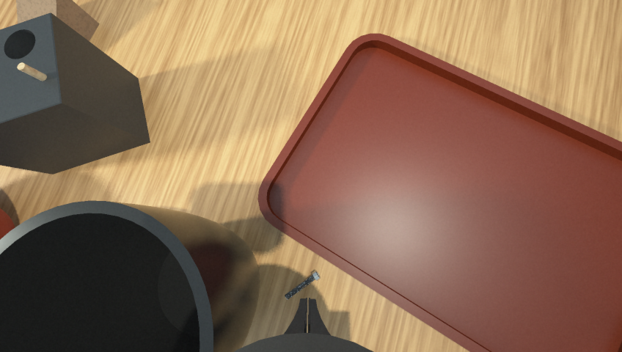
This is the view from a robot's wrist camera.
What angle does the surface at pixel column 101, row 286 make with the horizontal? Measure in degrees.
82
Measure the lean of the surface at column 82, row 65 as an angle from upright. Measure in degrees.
0
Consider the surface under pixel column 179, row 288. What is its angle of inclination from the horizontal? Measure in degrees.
0
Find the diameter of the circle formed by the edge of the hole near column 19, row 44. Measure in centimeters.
1.9
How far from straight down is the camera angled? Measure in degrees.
11
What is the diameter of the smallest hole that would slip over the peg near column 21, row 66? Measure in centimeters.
0.4
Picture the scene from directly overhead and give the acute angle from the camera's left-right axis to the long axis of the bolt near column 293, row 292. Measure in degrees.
35
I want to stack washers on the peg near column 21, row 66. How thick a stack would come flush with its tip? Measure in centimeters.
1.0
